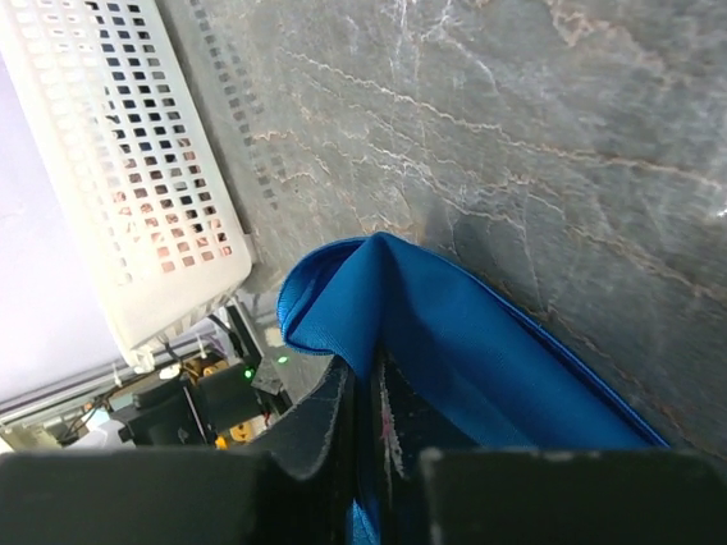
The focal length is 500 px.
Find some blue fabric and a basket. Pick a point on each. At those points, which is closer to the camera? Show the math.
Blue fabric: pixel (469, 351), depth ≈ 12.3 cm
Basket: pixel (101, 88), depth ≈ 33.1 cm
Comparison: 12.3 < 33.1
Answer: blue fabric
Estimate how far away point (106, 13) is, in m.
0.345
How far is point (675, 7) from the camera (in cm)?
6.8
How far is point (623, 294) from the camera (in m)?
0.093
